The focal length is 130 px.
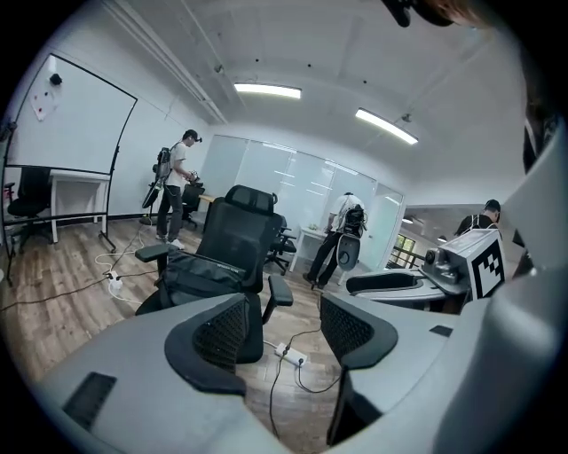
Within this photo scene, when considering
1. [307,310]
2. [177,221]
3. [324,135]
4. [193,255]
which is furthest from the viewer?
[324,135]

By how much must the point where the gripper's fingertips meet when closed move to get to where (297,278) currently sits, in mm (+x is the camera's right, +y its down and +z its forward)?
(202, 805, 1959)

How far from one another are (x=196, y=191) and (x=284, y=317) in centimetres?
327.6

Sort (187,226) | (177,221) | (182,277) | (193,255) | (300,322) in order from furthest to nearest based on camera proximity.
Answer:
1. (187,226)
2. (177,221)
3. (300,322)
4. (193,255)
5. (182,277)

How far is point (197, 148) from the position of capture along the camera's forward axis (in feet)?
9.574

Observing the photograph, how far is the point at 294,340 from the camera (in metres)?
0.911

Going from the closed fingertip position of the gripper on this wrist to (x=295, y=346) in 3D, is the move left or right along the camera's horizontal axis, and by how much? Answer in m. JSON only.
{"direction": "right", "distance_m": 0.083}

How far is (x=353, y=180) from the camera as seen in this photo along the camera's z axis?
3018 mm

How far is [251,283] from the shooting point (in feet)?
2.769

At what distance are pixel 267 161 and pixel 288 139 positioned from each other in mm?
796

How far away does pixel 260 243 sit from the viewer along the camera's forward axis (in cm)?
90.9

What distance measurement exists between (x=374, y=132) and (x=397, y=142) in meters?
0.772

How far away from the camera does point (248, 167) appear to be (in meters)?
3.142

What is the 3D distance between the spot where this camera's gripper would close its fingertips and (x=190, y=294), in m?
0.522

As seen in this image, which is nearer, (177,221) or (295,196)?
(177,221)

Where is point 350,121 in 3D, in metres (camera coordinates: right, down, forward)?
(1.700, -2.737, 2.747)

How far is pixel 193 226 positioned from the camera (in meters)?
2.762

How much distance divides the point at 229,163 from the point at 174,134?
1519mm

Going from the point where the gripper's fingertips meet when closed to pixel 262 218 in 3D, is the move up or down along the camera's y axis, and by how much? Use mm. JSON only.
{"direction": "up", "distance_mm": 108}

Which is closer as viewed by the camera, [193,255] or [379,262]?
[193,255]

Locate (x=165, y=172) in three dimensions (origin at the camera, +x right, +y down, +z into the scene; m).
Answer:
(-1.707, -0.768, 1.464)

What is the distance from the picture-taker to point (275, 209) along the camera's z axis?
10.480ft

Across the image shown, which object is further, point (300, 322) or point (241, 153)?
point (241, 153)

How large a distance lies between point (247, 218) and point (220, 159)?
3.176 meters

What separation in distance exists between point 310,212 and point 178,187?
266.5 cm

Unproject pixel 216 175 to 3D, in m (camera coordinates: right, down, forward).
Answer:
(-1.794, -1.350, 3.203)

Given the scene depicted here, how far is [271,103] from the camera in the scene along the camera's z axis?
9.297ft
